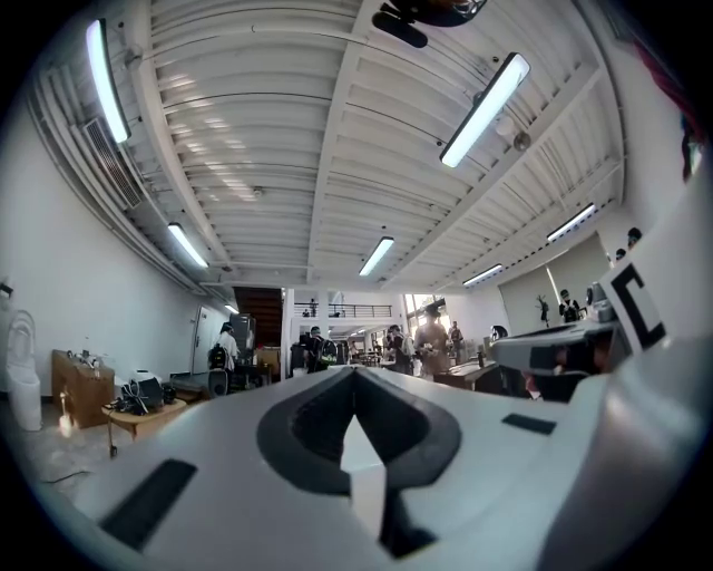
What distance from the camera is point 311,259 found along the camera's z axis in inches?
115.53

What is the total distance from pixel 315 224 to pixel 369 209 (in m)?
0.751

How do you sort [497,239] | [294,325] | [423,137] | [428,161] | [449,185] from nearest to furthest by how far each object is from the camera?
1. [423,137]
2. [428,161]
3. [449,185]
4. [497,239]
5. [294,325]

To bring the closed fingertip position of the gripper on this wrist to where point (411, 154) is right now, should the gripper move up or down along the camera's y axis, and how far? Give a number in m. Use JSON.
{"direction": "up", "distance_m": 1.391}

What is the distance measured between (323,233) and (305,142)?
1399mm

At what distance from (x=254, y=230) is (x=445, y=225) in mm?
2921

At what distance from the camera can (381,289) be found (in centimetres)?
431.3

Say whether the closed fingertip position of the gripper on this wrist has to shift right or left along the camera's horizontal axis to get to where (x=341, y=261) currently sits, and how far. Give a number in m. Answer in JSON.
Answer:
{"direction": "left", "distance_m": 0.272}

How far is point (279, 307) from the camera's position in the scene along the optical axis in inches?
170.00

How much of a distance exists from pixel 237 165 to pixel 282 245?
153.4 cm

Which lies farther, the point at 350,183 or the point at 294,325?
the point at 294,325

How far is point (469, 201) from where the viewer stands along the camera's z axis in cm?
187.3

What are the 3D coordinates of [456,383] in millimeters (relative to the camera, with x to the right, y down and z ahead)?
(1050, 1023, 1437)

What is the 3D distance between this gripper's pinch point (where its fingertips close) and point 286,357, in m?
4.068

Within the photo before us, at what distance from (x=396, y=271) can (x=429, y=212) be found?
166.3cm

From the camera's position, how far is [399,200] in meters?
2.030

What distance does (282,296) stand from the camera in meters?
4.175

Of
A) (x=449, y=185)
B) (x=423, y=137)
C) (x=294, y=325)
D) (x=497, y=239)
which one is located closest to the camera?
(x=423, y=137)

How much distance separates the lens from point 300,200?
1.931 metres

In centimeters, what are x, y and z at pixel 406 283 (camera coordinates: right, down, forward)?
(144.5, -0.6, 458.7)

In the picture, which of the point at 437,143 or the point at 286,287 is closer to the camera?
the point at 437,143

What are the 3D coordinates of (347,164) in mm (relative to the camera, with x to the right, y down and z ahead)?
(-76, -1245, 1539)

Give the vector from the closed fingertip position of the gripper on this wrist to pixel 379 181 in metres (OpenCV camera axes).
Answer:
(0.280, -1.239, 1.645)

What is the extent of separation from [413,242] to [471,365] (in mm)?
2182

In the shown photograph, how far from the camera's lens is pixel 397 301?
5290 mm

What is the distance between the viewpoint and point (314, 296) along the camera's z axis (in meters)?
4.864
